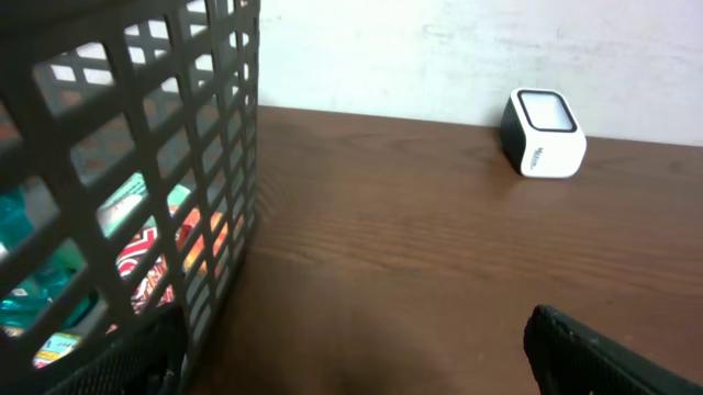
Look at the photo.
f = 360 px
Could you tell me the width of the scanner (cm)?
Around 11.6 cm, I'd say.
